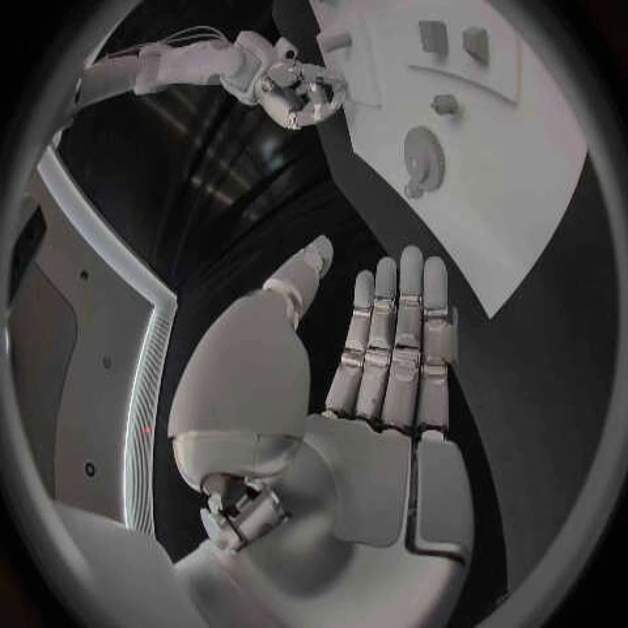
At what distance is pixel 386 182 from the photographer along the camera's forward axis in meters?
0.29

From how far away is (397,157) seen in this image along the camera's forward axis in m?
0.21

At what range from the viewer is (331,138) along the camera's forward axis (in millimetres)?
445

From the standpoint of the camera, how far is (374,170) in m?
0.31

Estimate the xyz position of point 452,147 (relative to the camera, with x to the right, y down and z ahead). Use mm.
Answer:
(129, -127, 110)

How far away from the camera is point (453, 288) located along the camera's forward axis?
21.7cm

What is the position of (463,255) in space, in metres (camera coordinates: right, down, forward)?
(0.176, -0.055, 0.164)

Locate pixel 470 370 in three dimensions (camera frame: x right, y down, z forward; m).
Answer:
(0.264, 0.080, 0.229)

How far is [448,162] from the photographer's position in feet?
0.41

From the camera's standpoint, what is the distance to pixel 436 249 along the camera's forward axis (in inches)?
9.09

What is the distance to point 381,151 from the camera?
0.25m

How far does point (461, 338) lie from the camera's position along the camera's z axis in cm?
24.0
